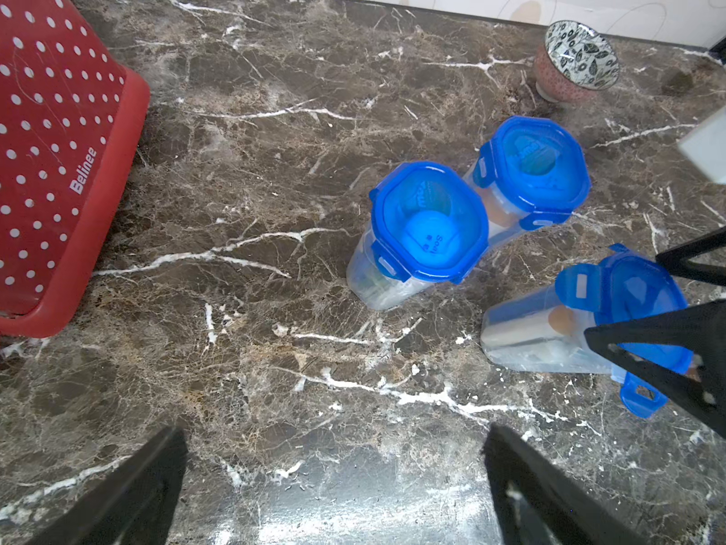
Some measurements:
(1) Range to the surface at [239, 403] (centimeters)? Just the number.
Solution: 28.7
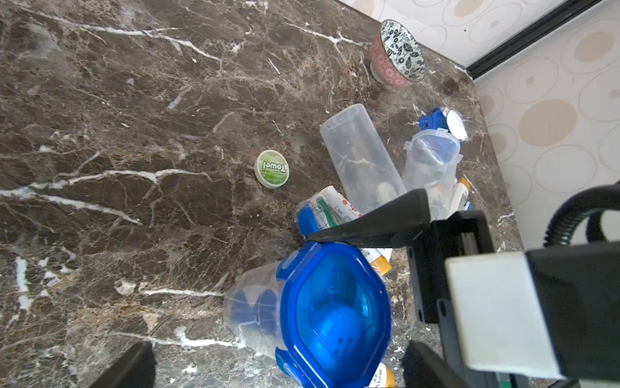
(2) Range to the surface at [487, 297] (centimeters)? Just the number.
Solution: 9.0
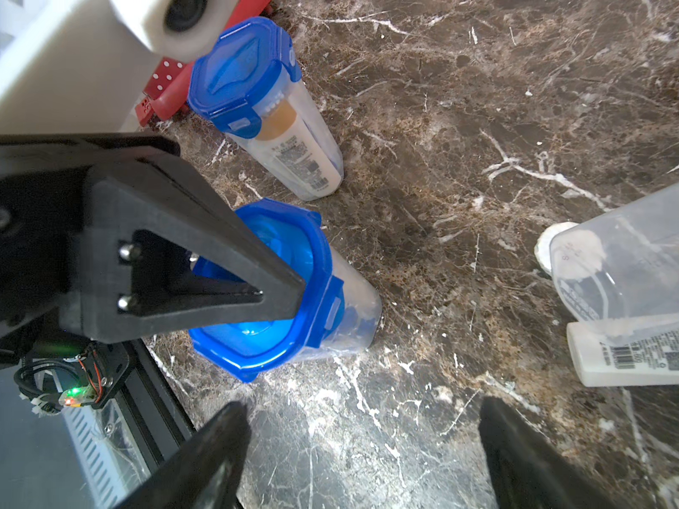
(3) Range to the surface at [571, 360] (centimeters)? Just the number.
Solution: 19.9
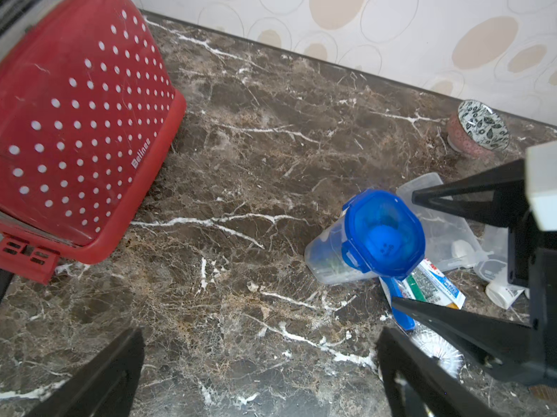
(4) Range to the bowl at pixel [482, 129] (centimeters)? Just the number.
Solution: 54.7
